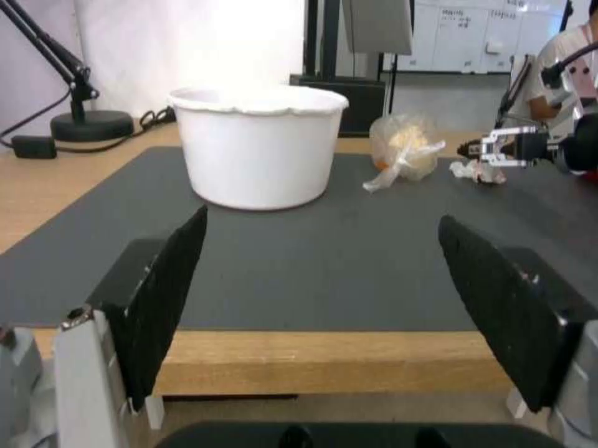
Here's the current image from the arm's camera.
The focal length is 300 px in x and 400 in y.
Determine the additional camera distance of the spot at pixel column 317, row 200 over the spot at pixel column 231, row 163. Measure in cm. Round it. Number only.
6
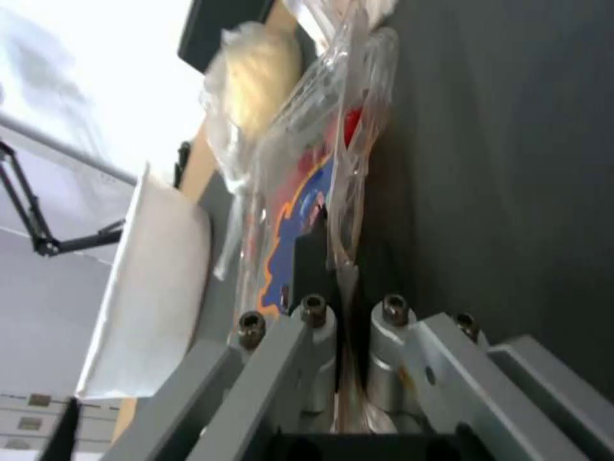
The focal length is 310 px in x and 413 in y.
Determine the additional camera distance of the spot at pixel column 182, row 132 over the spot at pixel column 422, row 136. Measure in cm. Round it. Number only.
63
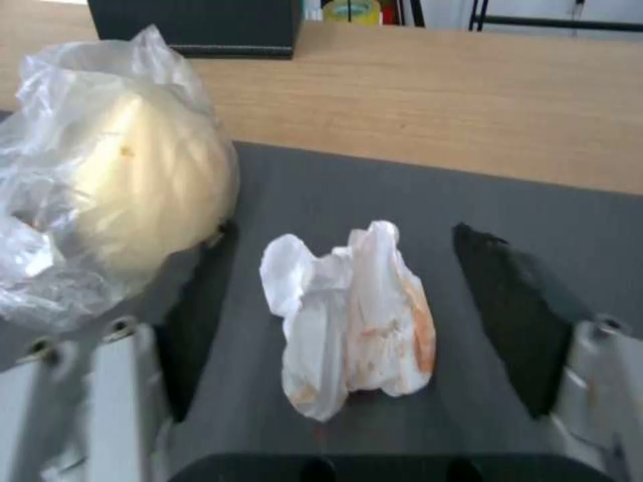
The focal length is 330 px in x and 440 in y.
Determine the additional camera distance of the spot at pixel column 429, row 69 over the spot at pixel column 187, row 325. Measure in cm. Round it. Number only.
23
